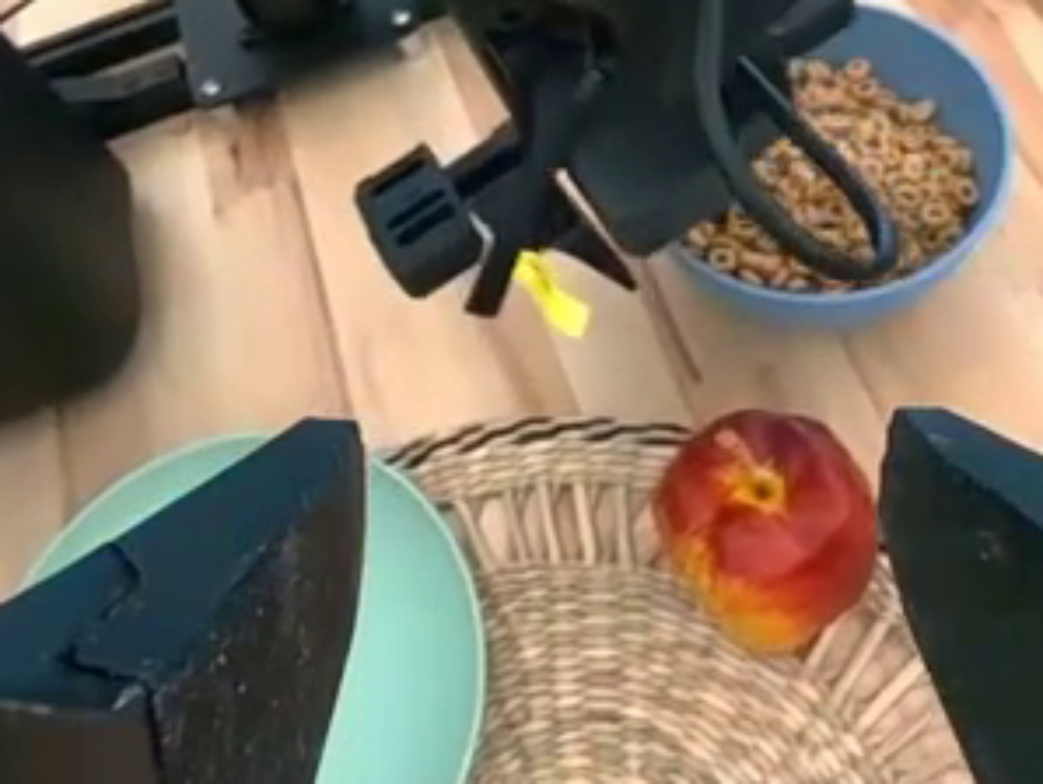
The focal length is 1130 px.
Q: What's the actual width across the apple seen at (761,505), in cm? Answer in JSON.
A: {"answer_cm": 6.7}
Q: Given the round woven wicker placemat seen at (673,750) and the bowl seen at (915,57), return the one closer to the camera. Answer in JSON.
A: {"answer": "round woven wicker placemat"}
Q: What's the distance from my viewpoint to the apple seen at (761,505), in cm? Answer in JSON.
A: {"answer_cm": 36.3}
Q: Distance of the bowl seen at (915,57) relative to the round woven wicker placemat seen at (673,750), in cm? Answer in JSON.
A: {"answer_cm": 29.3}
